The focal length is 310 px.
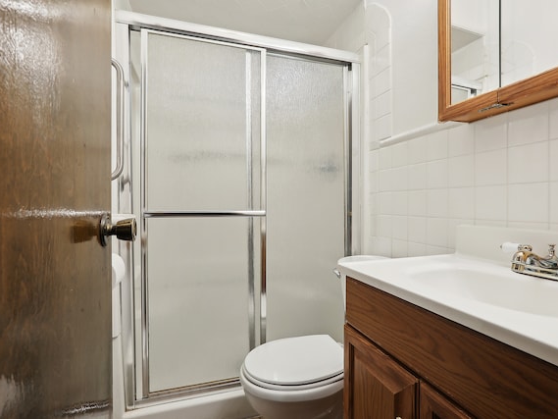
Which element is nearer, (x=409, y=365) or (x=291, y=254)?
(x=409, y=365)

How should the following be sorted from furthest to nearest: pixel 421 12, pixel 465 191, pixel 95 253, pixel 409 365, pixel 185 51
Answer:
pixel 185 51 → pixel 421 12 → pixel 465 191 → pixel 409 365 → pixel 95 253

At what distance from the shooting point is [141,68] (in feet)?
4.76

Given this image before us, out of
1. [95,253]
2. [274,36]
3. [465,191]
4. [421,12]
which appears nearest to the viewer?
[95,253]

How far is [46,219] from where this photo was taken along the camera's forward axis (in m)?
0.36

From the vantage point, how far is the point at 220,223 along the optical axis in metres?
1.57

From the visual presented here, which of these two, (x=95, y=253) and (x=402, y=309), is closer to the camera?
(x=95, y=253)

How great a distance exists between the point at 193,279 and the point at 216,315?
0.22 meters

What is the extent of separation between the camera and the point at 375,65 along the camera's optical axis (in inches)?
64.8

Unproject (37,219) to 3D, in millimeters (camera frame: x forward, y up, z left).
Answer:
(342, -11, 259)

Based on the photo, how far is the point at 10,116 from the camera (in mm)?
289

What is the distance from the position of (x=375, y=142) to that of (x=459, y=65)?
64cm

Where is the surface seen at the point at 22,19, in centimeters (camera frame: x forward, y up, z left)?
(30, 18, 24)

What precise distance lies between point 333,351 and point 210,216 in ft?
2.79

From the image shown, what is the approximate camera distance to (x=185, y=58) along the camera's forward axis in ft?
4.97

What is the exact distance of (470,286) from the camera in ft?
2.79

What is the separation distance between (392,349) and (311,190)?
1119mm

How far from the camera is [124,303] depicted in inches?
55.3

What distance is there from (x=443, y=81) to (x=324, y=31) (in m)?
1.27

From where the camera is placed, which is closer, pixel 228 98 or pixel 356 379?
pixel 356 379

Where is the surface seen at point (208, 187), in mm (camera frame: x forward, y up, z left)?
(1545, 107, 348)

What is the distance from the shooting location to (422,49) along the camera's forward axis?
50.9 inches

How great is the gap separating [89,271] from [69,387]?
0.53 ft
